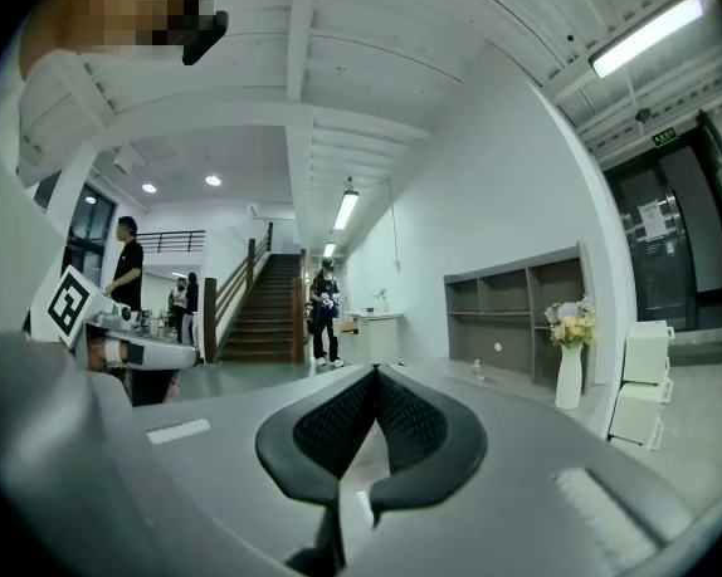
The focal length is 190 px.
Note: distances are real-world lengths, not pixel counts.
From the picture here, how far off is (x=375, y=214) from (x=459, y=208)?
71.91 inches

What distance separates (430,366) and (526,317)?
0.628 m

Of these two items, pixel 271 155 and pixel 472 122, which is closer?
pixel 472 122

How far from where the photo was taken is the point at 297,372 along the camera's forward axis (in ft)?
7.478

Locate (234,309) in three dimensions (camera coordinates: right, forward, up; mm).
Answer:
(-2495, 3422, -451)

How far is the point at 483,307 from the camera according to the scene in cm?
93.5

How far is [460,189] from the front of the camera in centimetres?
115.1

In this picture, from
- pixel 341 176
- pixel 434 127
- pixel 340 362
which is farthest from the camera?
pixel 340 362

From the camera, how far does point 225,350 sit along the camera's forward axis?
8.940ft

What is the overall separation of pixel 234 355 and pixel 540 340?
350.1 cm

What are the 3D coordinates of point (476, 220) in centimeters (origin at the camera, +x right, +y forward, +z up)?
(74.7, 105.6, 43.6)

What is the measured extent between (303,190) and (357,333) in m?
1.974

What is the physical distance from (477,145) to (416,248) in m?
1.046

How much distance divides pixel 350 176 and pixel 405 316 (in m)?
1.954

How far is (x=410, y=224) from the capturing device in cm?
187.6

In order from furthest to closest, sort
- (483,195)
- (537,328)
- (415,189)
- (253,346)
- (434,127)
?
(253,346), (415,189), (434,127), (483,195), (537,328)

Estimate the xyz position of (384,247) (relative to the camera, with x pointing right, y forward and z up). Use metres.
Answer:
(0.319, 2.560, 0.574)

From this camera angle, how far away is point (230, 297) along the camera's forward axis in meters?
3.237

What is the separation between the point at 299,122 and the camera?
1.226 metres

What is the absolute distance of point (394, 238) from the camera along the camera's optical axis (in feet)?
7.360

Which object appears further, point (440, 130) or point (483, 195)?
point (440, 130)

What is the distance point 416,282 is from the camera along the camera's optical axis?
5.932ft

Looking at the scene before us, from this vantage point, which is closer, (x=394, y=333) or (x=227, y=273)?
(x=394, y=333)
